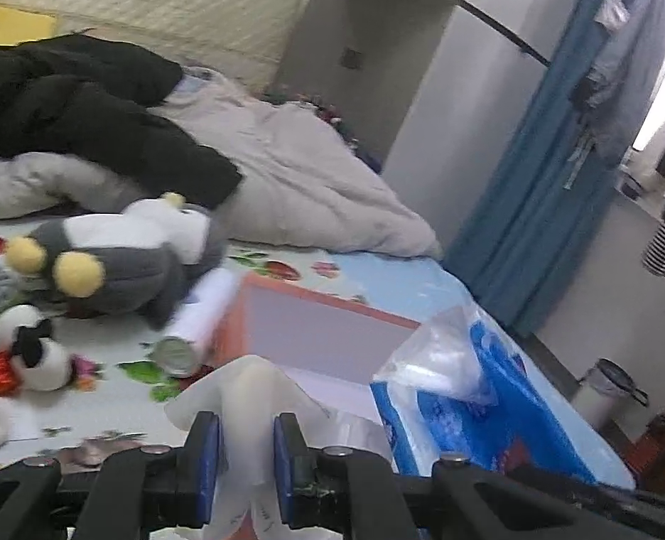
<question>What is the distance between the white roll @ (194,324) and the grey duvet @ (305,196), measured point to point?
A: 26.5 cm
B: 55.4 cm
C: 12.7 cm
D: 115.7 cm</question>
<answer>B</answer>
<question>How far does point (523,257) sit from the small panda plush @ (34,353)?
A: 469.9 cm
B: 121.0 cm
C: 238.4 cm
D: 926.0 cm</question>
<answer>C</answer>
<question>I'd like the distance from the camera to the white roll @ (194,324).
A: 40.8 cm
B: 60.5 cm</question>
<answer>B</answer>
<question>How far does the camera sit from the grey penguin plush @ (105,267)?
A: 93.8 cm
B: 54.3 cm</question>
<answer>B</answer>
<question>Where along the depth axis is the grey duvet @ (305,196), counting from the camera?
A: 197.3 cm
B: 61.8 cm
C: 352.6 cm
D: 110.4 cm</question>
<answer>D</answer>
